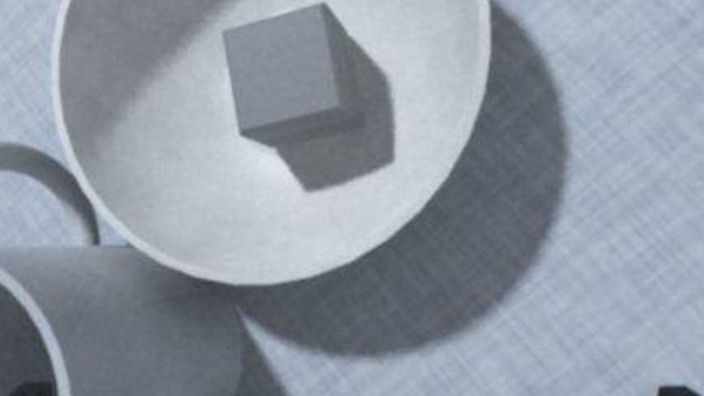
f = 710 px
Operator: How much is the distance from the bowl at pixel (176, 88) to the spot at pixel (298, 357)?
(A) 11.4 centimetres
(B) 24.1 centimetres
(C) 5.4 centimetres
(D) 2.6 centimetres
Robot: A
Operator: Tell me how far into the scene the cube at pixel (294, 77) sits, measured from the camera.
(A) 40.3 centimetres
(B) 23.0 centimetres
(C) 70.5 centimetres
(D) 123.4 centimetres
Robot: B
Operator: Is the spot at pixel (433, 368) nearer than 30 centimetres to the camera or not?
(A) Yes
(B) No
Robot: A
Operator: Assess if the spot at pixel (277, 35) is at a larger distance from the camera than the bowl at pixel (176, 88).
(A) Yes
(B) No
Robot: B
